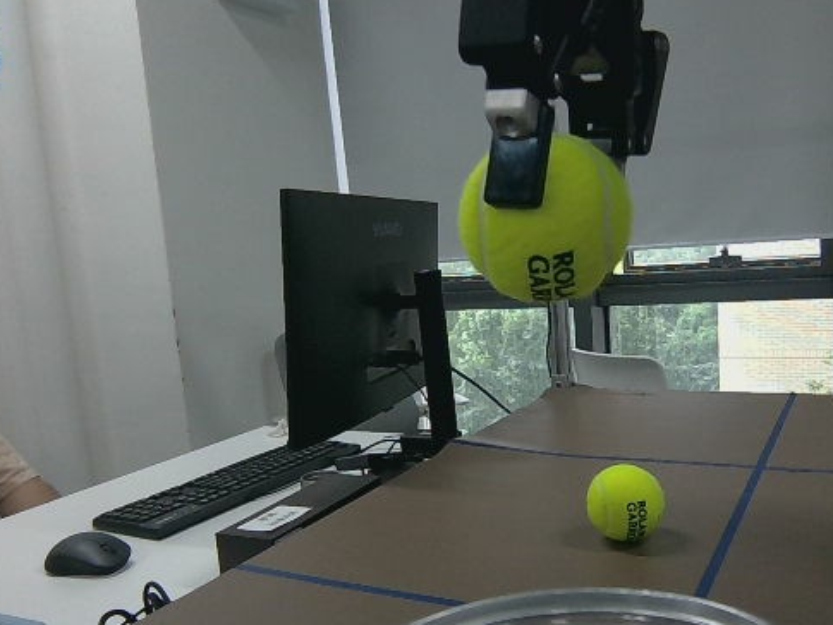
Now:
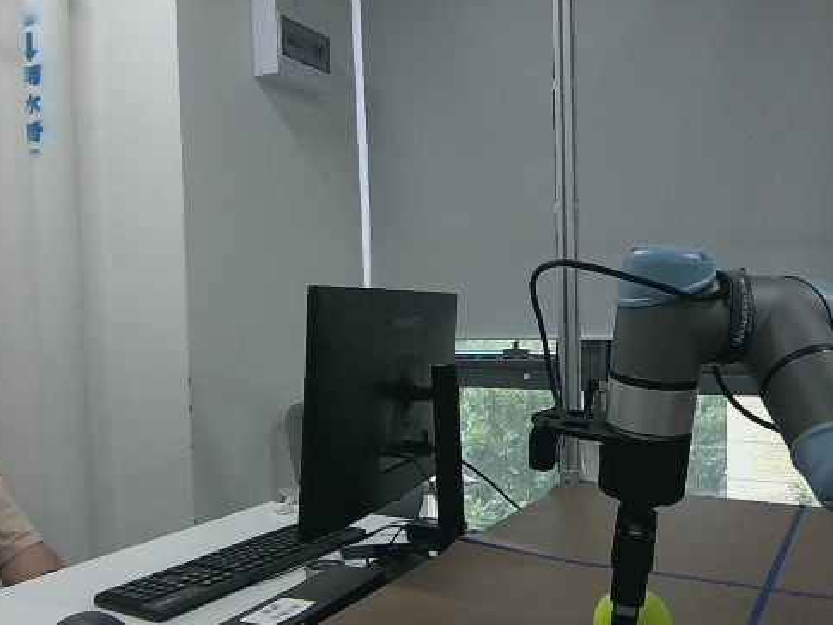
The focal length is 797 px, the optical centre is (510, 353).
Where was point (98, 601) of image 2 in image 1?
[97, 524]
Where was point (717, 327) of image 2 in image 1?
moved
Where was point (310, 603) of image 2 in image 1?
[305, 509]
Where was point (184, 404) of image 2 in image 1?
[171, 337]
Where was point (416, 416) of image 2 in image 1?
[402, 325]
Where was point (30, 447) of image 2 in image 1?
[19, 390]
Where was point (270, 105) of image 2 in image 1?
[233, 25]
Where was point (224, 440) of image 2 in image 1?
[214, 372]
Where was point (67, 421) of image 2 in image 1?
[55, 362]
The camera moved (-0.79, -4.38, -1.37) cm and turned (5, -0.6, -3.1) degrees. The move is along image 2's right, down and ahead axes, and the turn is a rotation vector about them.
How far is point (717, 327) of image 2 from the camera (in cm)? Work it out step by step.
In image 1: it moved, so can't triangulate
Estimated depth ≈ 62.0 cm
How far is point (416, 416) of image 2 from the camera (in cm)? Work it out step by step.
In image 1: (402, 325)
Lens distortion: small
With the camera's turn undone = (402, 325) rotated by (-5, 0.6, 3.1) degrees = (410, 389)
Parallax in y = 389 - 416 = -27 px
Pixels from centre = 389 - 353 = 36 px
Depth = (focal length × move down - pixels from centre × move ahead) / parallax = (797 × (-4.38) - 36 × (-1.37)) / (-27) = (-3490.86 - (-49.32)) / (-27) = -3441.54 / (-27) = 127.5 cm
